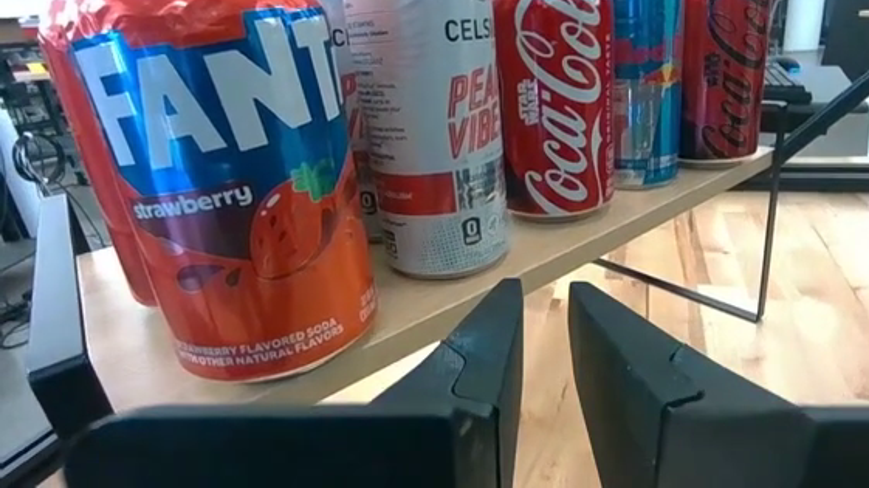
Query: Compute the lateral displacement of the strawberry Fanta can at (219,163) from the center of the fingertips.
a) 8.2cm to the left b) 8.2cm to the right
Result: a) 8.2cm to the left
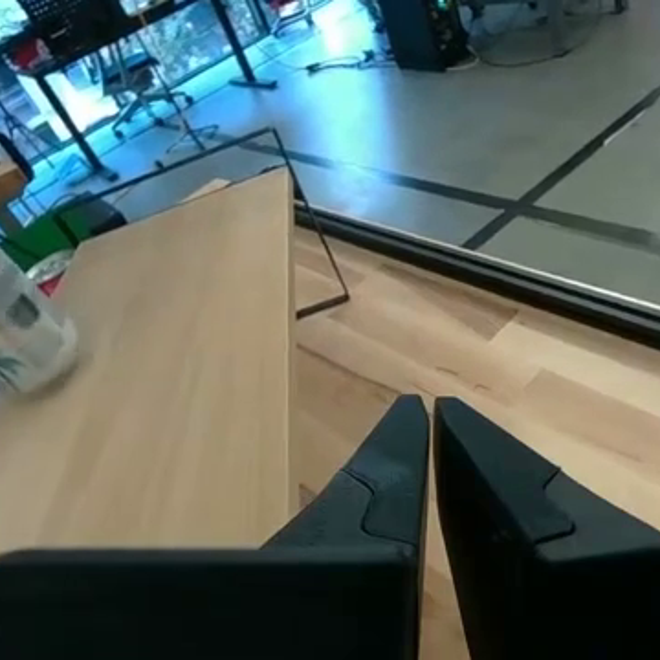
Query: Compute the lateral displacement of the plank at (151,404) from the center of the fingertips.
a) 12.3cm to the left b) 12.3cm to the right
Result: a) 12.3cm to the left
